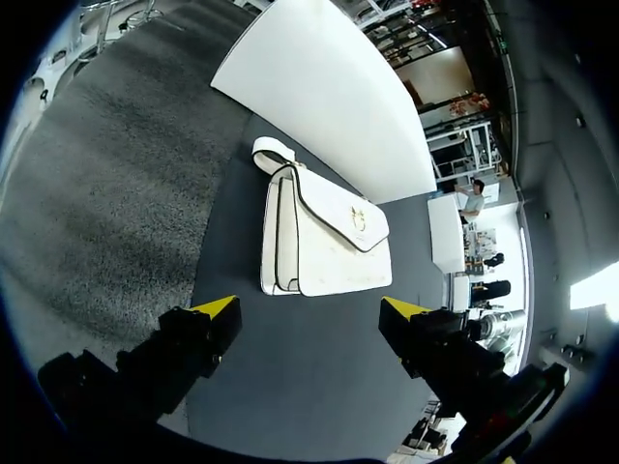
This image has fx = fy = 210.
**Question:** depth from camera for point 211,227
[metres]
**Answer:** 0.188 m

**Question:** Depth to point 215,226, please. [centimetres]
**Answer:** 19.1 cm

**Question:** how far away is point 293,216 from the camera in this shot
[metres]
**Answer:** 0.188 m

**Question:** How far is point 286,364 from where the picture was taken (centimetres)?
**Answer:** 21.6 cm

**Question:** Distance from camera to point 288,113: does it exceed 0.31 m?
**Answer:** No

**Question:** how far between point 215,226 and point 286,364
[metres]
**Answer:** 0.186 m

